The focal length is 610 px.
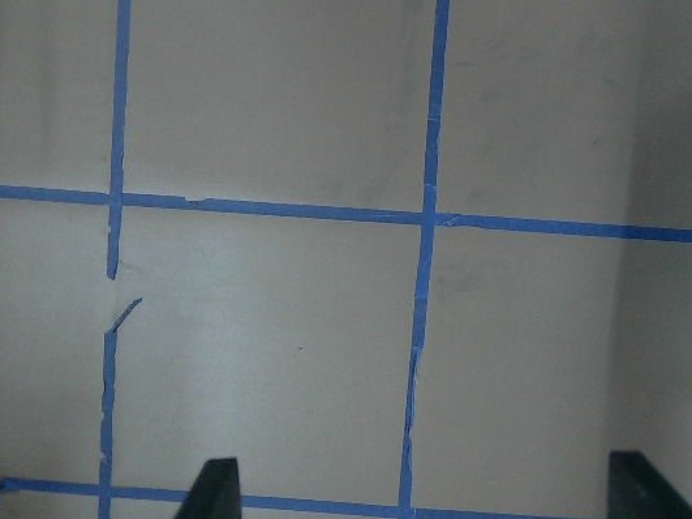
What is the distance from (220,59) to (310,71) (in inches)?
2.74

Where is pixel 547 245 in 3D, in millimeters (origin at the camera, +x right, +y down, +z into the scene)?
(158, -11, 466)

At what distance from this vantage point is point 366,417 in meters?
0.489

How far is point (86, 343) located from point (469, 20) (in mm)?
393

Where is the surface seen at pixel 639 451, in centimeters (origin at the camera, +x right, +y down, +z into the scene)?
(23.5, 15.5, 47.8)

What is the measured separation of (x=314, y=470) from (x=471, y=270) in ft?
0.673

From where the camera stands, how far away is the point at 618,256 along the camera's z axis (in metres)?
0.463

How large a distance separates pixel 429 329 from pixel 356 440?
4.25 inches

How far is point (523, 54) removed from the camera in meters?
0.452

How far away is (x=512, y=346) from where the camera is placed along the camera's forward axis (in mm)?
476

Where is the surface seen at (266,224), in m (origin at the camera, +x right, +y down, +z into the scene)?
(-0.062, -0.027, 0.479)

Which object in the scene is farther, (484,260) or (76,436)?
(76,436)

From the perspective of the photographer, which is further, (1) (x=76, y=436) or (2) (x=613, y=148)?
(1) (x=76, y=436)

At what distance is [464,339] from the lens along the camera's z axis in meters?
0.478

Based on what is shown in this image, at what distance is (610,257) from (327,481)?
288 mm

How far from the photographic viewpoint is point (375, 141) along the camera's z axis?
466mm

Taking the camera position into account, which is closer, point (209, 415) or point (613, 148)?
point (613, 148)

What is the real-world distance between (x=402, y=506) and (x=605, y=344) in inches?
8.24

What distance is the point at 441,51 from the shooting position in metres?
0.456

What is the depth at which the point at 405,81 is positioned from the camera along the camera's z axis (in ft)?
1.510

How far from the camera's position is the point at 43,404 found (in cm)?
50.5
